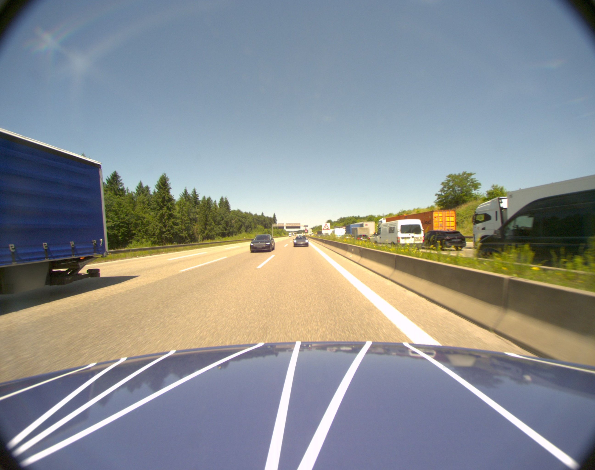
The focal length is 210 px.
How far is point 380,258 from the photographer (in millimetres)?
7602

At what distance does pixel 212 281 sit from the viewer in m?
7.79

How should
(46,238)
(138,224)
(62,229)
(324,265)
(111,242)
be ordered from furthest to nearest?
(138,224) → (324,265) → (111,242) → (62,229) → (46,238)

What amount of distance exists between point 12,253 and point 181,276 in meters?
4.73

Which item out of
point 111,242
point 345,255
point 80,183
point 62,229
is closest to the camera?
point 62,229

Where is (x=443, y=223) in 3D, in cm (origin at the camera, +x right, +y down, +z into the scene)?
(1534, -148, 2208)

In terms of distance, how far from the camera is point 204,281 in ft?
25.3

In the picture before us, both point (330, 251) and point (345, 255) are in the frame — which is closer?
point (345, 255)

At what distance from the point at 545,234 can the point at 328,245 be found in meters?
16.4

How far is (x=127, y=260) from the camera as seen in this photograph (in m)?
17.0

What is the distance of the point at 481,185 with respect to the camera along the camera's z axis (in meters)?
42.9

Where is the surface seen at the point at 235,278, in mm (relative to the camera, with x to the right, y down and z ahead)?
(-2454, 1619, 8155)

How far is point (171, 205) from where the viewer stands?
72866 mm

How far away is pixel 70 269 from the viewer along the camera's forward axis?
247 inches

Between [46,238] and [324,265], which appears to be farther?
[324,265]

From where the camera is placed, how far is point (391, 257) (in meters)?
7.00

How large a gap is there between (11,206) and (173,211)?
81.2 metres

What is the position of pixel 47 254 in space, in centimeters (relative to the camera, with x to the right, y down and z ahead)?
(-626, 42, 520)

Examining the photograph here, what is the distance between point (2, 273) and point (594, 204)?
521 inches

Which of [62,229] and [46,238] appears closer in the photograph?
[46,238]

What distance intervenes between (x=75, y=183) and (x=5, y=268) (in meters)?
2.64

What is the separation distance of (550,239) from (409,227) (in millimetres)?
11755

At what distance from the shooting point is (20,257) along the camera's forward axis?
15.4 ft
